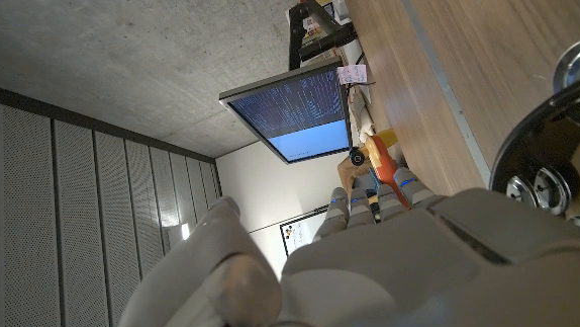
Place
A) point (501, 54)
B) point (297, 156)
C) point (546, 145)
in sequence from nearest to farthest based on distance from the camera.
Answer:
point (546, 145) < point (501, 54) < point (297, 156)

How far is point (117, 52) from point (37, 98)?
24.14 inches

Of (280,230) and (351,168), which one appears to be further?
(280,230)

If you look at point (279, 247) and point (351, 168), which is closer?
point (351, 168)

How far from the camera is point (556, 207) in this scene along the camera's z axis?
13.5 centimetres

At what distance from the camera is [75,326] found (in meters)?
1.148

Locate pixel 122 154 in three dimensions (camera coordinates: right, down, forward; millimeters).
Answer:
(-1204, -58, 1708)

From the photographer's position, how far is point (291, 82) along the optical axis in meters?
0.633

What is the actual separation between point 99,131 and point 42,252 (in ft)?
2.488

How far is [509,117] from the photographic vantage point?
169mm

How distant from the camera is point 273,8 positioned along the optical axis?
1155 millimetres

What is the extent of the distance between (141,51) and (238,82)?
1.808ft

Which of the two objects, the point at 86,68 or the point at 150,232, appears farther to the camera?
the point at 150,232

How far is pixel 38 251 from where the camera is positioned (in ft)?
3.727

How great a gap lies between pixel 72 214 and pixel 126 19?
3.255 feet

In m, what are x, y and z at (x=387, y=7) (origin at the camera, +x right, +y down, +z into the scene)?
(0.150, -0.218, 0.339)

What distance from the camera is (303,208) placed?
2.249 m

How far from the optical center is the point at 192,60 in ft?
4.464

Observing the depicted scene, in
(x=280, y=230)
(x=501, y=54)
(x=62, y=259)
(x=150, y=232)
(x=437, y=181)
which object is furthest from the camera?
(x=280, y=230)

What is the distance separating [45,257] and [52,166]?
0.447m

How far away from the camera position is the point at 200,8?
1.100 meters

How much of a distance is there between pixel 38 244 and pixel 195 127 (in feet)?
3.713

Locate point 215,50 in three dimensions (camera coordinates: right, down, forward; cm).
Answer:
(-41.8, -59.2, 132.3)
